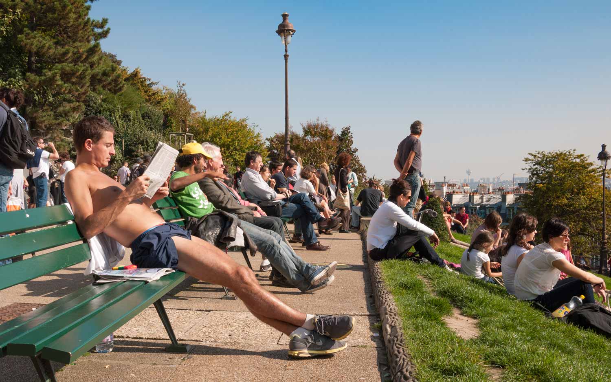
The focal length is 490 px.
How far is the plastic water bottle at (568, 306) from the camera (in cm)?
507.4
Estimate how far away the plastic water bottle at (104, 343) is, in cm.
318.9
